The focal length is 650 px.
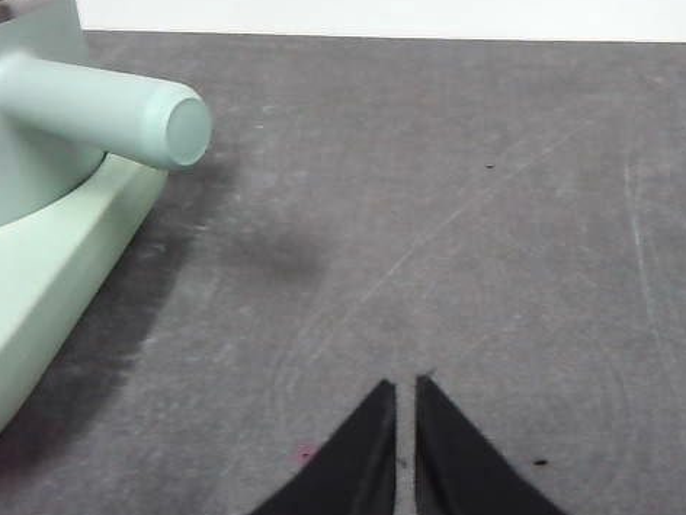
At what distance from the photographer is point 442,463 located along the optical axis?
0.291 feet

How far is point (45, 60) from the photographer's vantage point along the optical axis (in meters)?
0.269

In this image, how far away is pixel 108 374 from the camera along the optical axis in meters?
0.294

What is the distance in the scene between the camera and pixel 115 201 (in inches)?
12.22

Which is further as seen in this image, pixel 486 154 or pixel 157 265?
pixel 486 154

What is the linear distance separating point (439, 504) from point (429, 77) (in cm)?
53.3

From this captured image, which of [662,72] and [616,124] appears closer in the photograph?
[616,124]

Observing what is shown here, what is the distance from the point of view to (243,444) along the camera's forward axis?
0.855ft

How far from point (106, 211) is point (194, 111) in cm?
8.6

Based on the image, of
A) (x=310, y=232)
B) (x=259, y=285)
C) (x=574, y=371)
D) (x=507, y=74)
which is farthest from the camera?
(x=507, y=74)

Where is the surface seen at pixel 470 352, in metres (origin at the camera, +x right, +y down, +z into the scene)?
(0.058, 0.044, 0.296)

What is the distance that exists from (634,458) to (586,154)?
0.264m

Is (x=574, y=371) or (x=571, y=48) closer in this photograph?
(x=574, y=371)

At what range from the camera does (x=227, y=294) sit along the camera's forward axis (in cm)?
33.7

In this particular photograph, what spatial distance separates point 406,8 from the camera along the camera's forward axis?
0.663 meters

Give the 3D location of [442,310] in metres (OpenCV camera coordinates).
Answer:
(0.049, 0.026, 0.321)

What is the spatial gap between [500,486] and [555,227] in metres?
0.318

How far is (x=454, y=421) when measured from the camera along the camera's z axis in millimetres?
102

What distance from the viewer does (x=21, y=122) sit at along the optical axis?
27.5 cm

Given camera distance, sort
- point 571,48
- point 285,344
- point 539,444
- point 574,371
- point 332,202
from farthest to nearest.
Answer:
point 571,48
point 332,202
point 285,344
point 574,371
point 539,444

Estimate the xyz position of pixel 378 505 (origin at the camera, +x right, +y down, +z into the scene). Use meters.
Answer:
(0.005, 0.035, 0.094)

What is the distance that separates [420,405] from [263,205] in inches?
12.19

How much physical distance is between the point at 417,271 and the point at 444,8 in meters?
0.411
